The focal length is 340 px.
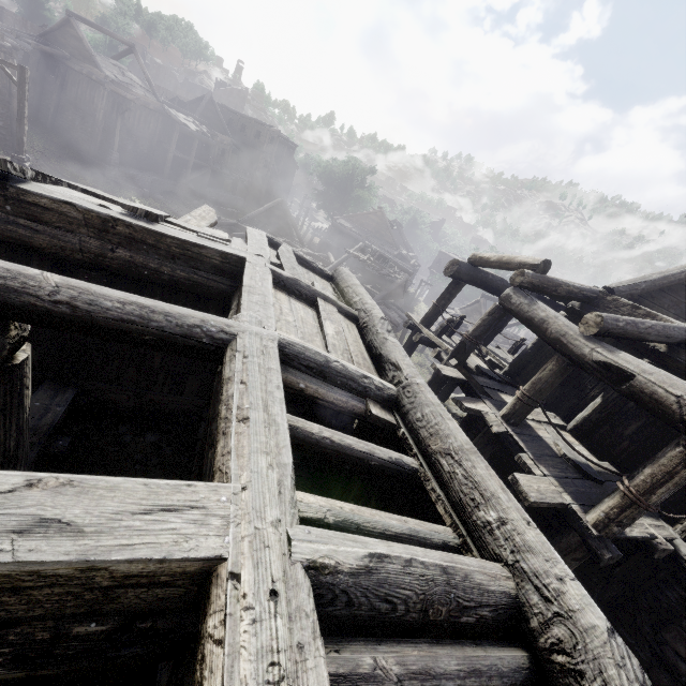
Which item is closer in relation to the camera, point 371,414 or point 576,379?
point 371,414

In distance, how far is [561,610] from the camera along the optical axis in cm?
221

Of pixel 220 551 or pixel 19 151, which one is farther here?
pixel 19 151

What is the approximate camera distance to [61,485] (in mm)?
1489

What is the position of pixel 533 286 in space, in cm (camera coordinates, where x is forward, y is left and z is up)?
(785, -436, 129)

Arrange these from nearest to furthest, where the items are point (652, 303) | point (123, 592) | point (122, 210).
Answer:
point (123, 592) < point (122, 210) < point (652, 303)

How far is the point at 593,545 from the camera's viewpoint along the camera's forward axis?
195 inches

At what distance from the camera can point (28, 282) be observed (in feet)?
8.50

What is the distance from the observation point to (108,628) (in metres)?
1.50

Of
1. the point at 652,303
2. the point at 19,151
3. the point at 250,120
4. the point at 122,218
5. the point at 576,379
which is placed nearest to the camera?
the point at 122,218

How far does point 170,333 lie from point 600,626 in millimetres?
3716

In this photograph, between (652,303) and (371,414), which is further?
(652,303)

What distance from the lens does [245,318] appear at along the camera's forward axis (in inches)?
138

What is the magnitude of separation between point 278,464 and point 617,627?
7994 mm

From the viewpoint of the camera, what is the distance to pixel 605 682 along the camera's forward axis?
193cm

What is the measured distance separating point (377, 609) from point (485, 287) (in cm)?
999

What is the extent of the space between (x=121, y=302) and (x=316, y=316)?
9.43 ft

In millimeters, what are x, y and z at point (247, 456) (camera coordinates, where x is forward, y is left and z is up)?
(2018, 564, -665)

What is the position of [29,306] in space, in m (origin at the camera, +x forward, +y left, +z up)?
(2.60, 2.37, 0.28)

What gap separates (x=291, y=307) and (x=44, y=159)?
30.0m

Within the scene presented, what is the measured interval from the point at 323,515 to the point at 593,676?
1771 millimetres

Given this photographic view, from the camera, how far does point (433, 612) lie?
2008mm

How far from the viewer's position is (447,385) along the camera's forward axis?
12664mm
